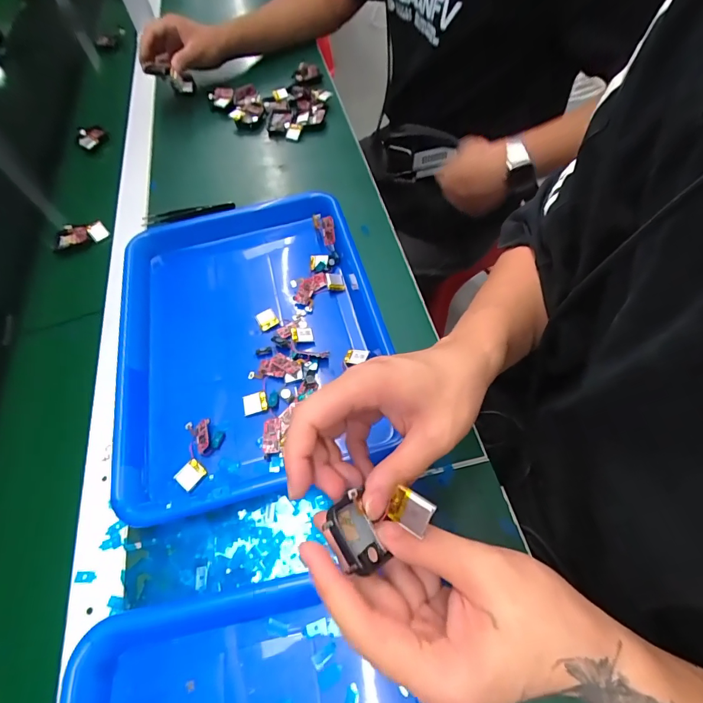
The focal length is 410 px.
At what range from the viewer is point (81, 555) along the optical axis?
32.2cm

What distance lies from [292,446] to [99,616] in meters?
0.221

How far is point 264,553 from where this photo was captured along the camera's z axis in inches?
12.19

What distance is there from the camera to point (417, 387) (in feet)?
0.755

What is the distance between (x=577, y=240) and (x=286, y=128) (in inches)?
18.09

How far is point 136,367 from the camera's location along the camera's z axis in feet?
1.255

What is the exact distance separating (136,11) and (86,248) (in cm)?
79.8

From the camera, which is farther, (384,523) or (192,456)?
(192,456)

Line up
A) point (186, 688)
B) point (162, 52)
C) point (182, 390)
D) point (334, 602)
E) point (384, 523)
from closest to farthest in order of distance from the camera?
point (334, 602), point (384, 523), point (186, 688), point (182, 390), point (162, 52)

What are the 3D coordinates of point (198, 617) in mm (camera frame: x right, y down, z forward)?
(-104, 180, 275)

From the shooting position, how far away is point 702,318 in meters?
0.209

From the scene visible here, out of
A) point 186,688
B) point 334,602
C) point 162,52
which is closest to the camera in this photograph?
point 334,602

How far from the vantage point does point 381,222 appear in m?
0.487

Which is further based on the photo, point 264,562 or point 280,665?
point 264,562

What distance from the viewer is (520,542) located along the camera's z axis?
0.302 m

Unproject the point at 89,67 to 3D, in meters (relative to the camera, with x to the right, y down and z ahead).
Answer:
(-1.142, -1.237, 1.771)

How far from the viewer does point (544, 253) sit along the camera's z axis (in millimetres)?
351

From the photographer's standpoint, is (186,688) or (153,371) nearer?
(186,688)

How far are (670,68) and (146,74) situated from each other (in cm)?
68.2

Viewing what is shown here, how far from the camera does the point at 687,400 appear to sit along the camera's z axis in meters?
0.228

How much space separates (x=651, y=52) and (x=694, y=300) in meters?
0.138

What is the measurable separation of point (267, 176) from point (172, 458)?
1.247 ft

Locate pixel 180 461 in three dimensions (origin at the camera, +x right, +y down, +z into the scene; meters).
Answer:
(-0.147, 0.094, 0.350)
